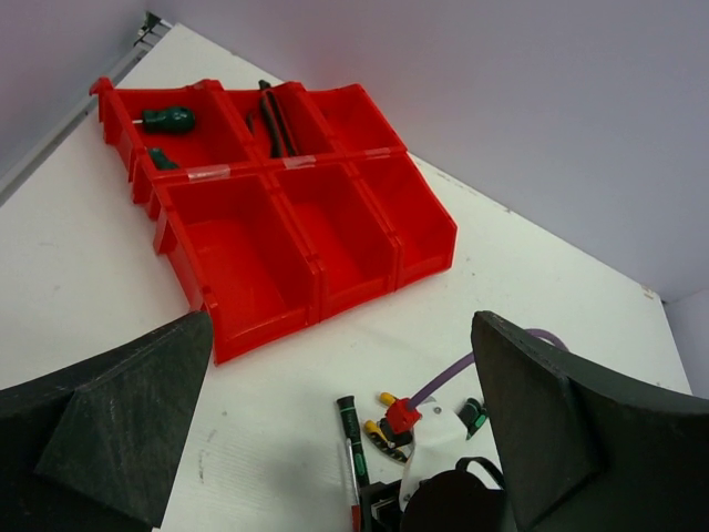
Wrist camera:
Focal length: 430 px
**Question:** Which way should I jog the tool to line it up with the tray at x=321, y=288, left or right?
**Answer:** left

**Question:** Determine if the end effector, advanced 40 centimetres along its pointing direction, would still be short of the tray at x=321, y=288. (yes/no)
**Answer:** no

